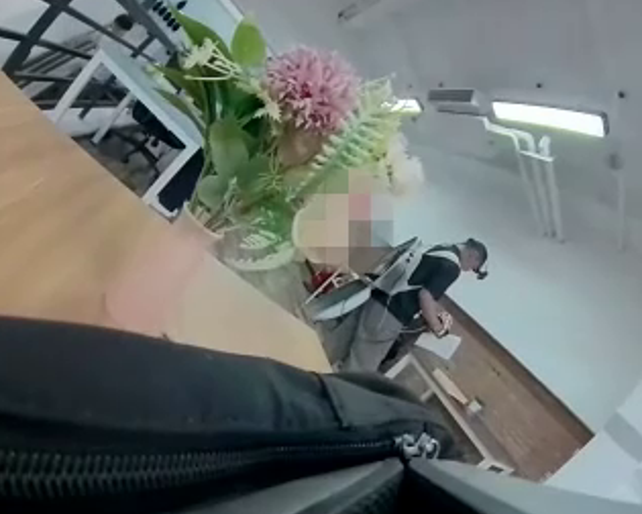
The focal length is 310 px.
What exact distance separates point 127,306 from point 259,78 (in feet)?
0.769

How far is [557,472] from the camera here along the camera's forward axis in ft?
4.794

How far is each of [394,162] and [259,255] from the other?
4.61 inches

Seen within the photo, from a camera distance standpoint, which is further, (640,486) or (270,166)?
(640,486)

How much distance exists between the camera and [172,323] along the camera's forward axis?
0.355m

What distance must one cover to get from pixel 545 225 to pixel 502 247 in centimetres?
56.4

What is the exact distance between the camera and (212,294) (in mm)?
499

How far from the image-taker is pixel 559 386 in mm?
1937

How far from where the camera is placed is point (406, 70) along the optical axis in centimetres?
436.0

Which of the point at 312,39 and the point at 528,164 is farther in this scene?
the point at 312,39

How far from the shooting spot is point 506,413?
2.151 metres

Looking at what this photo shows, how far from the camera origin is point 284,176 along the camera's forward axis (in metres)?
0.219

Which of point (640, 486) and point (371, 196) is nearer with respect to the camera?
point (371, 196)

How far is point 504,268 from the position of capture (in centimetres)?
303.4

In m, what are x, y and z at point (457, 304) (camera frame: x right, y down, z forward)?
(1.515, 0.515, 3.171)

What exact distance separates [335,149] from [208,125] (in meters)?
0.106

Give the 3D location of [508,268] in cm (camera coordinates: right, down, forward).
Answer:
(205.9, 7.1, 300.1)
